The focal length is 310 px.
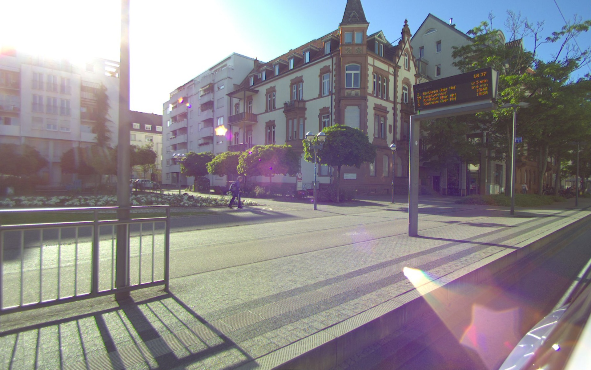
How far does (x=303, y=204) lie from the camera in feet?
57.3

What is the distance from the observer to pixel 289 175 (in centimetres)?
3499

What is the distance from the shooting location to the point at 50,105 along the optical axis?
4045cm

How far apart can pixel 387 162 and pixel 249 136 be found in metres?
20.4

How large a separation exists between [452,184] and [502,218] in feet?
93.3

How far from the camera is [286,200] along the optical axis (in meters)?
21.3

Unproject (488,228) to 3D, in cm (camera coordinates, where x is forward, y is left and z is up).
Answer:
(817, -527, -119)

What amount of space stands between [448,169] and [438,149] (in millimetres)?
6486

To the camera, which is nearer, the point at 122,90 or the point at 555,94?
the point at 122,90

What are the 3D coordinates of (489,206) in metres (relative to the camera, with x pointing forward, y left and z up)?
(16.83, -10.92, -1.34)

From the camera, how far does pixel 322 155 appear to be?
814 inches

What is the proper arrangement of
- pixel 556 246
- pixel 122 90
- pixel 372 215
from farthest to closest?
pixel 372 215, pixel 556 246, pixel 122 90

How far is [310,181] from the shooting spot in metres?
32.4

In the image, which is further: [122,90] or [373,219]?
[373,219]

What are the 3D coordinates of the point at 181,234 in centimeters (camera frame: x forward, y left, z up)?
(822, 297, -137)

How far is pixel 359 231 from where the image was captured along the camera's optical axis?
792 cm

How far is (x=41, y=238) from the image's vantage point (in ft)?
25.2

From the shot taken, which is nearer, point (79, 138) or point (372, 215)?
point (372, 215)

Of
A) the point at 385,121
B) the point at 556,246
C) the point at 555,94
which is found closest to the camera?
the point at 556,246

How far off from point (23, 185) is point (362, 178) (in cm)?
2869

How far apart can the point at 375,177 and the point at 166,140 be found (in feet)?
171

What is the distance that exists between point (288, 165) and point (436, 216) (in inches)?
607

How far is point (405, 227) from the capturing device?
28.1 feet
